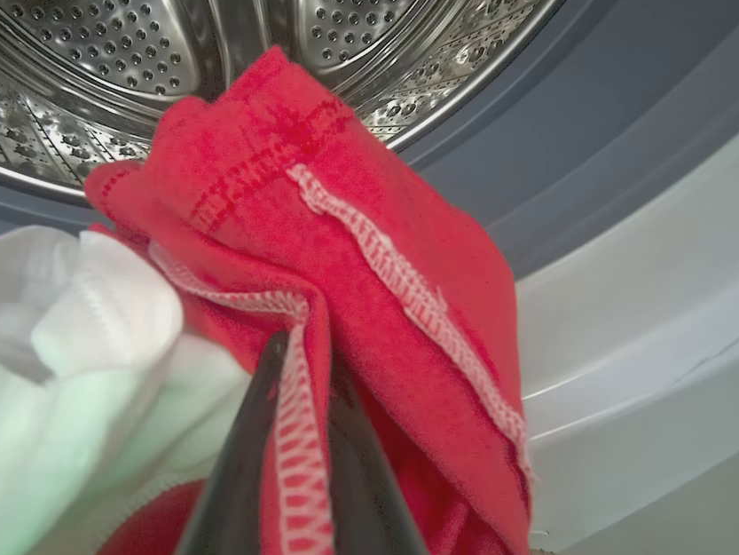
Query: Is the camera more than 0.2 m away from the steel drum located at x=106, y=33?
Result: yes
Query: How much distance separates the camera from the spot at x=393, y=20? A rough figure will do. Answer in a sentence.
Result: The spot at x=393, y=20 sits about 0.41 m away.
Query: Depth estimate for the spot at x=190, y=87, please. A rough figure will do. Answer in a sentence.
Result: It's about 0.40 m away.
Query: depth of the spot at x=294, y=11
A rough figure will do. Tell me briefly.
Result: Roughly 0.39 m.
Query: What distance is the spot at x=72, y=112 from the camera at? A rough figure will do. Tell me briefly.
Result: Looks like 0.35 m.
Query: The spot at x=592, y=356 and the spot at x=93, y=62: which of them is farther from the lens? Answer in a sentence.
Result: It would be the spot at x=93, y=62.
